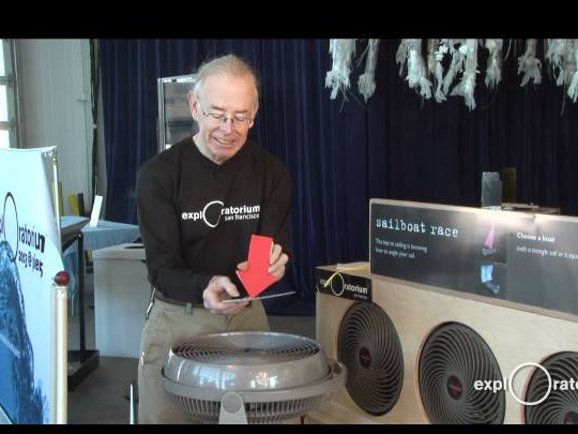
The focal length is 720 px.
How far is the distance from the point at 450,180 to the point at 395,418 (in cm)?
400

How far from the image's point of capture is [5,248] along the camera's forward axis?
2.49m

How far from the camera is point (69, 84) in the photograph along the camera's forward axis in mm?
8947

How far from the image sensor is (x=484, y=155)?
6184 millimetres

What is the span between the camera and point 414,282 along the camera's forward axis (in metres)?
2.12

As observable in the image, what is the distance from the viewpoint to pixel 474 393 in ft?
6.41

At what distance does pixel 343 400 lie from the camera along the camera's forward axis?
96.0 inches

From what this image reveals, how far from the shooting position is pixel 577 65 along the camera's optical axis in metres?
4.82

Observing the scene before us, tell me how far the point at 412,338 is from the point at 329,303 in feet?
1.36

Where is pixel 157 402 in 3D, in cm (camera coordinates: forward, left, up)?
(190, 34, -49)

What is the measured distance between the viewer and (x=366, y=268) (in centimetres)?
240

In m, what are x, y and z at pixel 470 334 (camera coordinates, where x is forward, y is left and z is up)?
(1.94, -0.49, -0.32)

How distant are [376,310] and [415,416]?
1.12ft

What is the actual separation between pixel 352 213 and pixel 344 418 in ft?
11.9

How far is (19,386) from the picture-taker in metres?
2.38

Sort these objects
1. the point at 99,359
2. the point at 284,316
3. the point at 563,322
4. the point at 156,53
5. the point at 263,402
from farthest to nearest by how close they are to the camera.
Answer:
the point at 156,53, the point at 284,316, the point at 99,359, the point at 563,322, the point at 263,402

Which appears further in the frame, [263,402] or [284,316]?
[284,316]

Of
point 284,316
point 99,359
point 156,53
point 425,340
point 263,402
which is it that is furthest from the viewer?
point 156,53

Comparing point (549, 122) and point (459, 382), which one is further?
point (549, 122)

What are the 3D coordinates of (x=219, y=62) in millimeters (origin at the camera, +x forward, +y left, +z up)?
(1803, 170, 381)

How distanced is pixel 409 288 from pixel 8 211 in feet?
4.39

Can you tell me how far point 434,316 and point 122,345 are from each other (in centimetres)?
328

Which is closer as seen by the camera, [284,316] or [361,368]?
[361,368]
